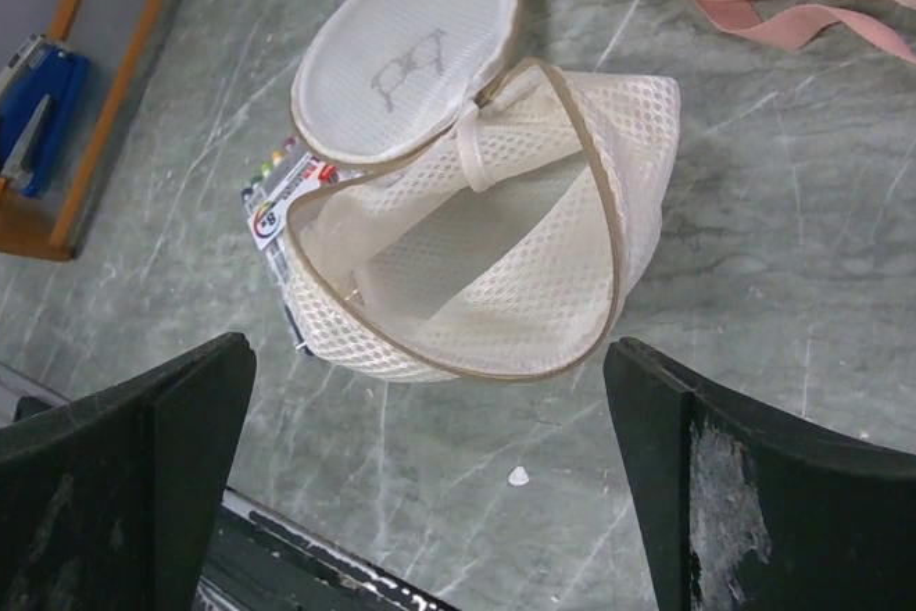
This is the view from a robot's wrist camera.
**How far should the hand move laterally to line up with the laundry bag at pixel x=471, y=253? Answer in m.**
From here, 0.016 meters to the right.

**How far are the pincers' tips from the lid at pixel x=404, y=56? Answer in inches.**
It's 10.6 inches.

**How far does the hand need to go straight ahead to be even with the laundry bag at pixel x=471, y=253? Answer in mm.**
128 millimeters more.

